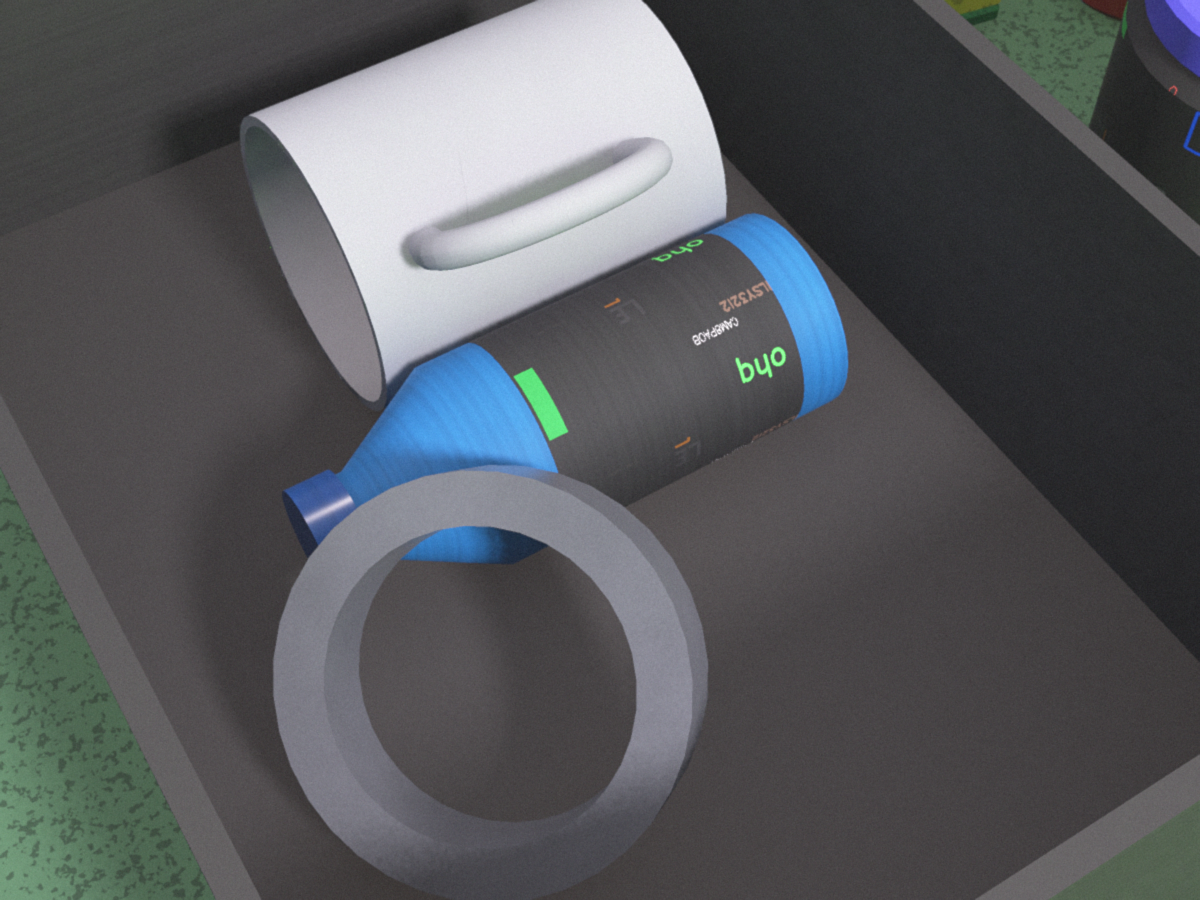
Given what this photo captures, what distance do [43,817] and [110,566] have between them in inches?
2.93

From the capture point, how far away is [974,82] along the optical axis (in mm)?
431

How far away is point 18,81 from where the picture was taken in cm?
51.2

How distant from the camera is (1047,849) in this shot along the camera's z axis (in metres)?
0.42

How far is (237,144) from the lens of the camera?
1.886ft

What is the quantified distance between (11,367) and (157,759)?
24.2 centimetres

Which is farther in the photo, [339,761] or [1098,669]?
[1098,669]

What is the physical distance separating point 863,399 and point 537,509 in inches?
6.10

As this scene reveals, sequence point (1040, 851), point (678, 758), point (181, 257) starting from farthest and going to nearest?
point (181, 257) > point (1040, 851) > point (678, 758)

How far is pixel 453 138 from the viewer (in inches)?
17.72

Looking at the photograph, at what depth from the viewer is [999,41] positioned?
0.61 metres

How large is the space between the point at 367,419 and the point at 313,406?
0.057ft

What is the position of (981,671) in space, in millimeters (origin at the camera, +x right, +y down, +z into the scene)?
(103, 60, 455)

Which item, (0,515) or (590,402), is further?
(0,515)

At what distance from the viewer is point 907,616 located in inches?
18.29

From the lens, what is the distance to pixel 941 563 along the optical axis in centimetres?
47.5

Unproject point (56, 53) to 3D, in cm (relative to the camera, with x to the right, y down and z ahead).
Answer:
(-16.5, -12.0, 51.2)
